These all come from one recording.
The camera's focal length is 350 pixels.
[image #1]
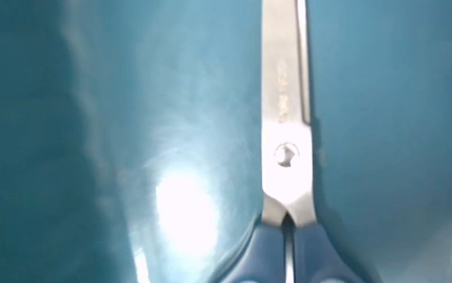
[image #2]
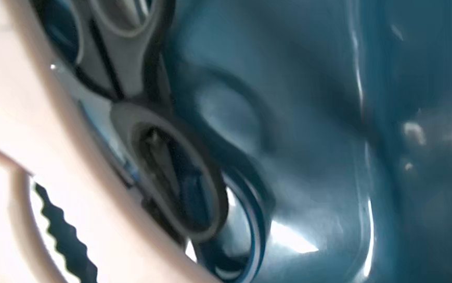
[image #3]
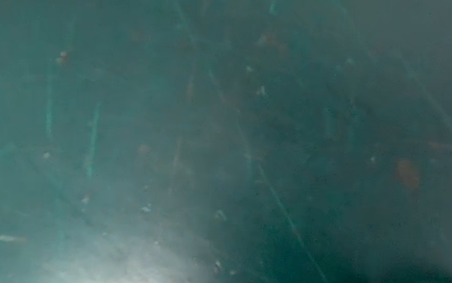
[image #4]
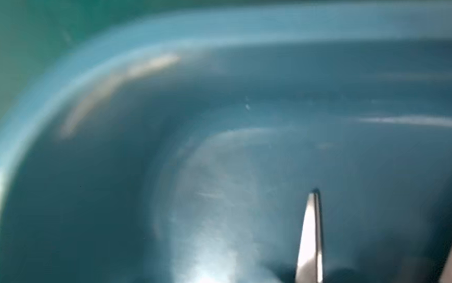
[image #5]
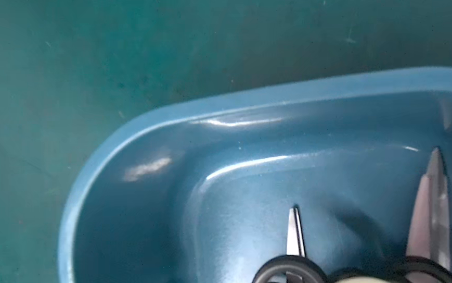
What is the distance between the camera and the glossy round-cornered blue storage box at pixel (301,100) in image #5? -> 0.108 meters.
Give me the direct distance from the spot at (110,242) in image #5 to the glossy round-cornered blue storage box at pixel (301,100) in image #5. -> 0.084 meters.
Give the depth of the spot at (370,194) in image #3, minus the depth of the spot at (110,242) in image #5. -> -0.041 meters.
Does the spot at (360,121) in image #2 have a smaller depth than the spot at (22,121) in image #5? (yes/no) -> Yes.
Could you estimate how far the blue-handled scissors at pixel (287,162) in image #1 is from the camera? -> 0.112 meters.
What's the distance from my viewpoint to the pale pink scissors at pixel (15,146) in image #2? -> 0.069 meters.
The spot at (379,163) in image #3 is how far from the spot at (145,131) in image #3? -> 0.062 meters.
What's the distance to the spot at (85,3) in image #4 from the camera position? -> 0.142 meters.
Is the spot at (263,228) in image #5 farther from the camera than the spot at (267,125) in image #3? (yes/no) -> Yes.
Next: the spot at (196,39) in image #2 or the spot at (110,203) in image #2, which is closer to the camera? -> The spot at (110,203) in image #2.
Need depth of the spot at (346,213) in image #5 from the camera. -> 0.154 meters.
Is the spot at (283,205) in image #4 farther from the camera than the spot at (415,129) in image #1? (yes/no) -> Yes.
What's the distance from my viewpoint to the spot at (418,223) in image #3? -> 0.088 meters.
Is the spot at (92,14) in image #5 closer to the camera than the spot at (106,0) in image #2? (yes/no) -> No.
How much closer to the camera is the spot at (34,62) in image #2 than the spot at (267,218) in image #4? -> 0.065 meters.
